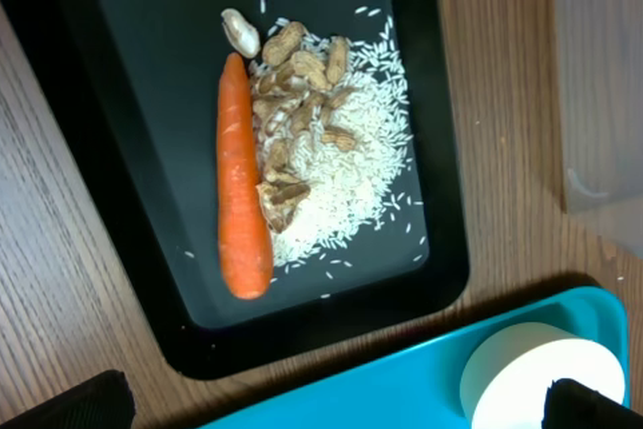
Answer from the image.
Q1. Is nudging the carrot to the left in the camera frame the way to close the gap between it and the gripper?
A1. No

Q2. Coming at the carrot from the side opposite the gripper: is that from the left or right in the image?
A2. Left

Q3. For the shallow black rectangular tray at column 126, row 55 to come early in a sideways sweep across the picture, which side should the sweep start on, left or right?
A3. Left

